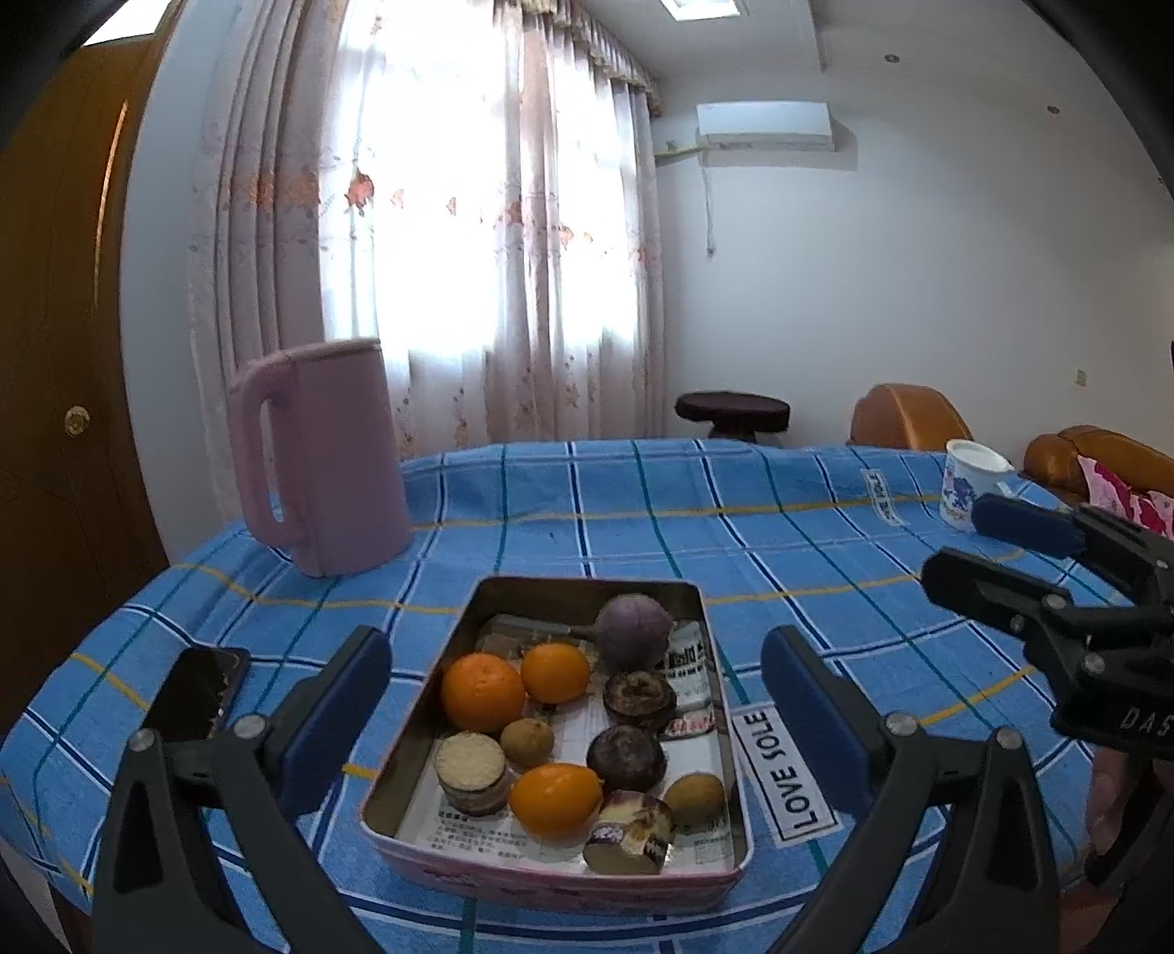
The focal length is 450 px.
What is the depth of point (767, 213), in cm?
200.4
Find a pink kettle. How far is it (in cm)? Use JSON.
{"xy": [323, 463], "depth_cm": 35.1}
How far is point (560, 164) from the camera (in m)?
1.418
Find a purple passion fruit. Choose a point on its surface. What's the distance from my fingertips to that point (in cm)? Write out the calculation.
Where the fingertips would meet: pixel (573, 619), depth: about 13.1 cm
Purple passion fruit: pixel (633, 632), depth: about 24.5 cm
Ahead = object depth - fingertip depth = 24.5 - 13.1 = 11.4 cm
Right of the fingertips: about 3.4 cm
Down from the fingertips: about 3.9 cm
Straight-line distance = sqrt(ahead^2 + right^2 + down^2) = sqrt(11.4^2 + 3.4^2 + 3.9^2) = 12.5 cm
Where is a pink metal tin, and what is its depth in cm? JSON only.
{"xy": [514, 885], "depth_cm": 11.7}
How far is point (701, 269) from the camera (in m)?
2.326
